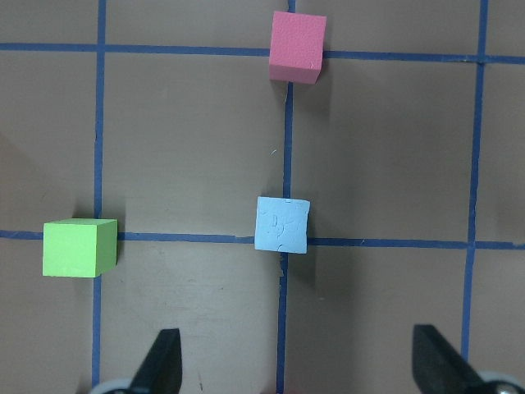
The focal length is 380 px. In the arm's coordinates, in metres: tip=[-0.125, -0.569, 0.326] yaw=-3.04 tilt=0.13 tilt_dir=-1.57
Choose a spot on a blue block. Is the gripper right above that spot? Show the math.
Blue block: pixel (281, 221)
Where the gripper would land: (275, 253)
Error right in the picture ≈ 0.009 m
Error up in the picture ≈ 0.035 m
Picture right, in the arm's axes = (cos(yaw), sin(yaw)) = (cos(-3.04), sin(-3.04)) = (-0.995, -0.101)
Picture up, in the arm's axes = (-sin(yaw), cos(yaw)) = (0.101, -0.995)
Move = error right · picture right + error up · picture up = 0.009 · (-0.995, -0.101) + 0.035 · (0.101, -0.995) = (-0.005, -0.036) m
New position = tip + move = (-0.125, -0.569) + (-0.005, -0.036) = (-0.130, -0.605) m
Distance to move = √((-0.005)² + (-0.036)²) = 0.036 m
Lined up (within 0.02 m)? 0.036 ≥ 0.02, so no
